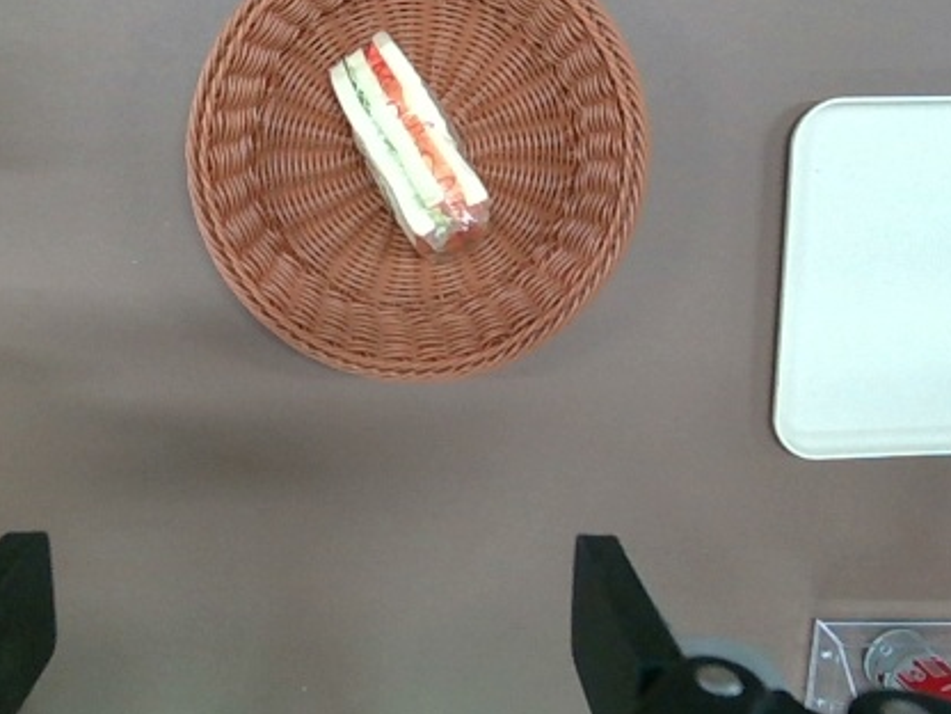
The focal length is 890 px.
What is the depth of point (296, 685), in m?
0.690
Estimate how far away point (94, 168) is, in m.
0.617
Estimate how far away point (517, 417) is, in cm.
65.8
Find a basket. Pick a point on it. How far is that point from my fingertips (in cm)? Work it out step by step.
Where the fingertips would meet: pixel (319, 548), depth: about 16.3 cm
Basket: pixel (268, 193), depth: about 61.0 cm
Ahead = object depth - fingertip depth = 61.0 - 16.3 = 44.7 cm
Right of the fingertips: about -6.8 cm
Down from the fingertips: about -10.1 cm
Distance = sqrt(ahead^2 + right^2 + down^2) = sqrt(44.7^2 + (-6.8)^2 + (-10.1)^2) = 46.3 cm
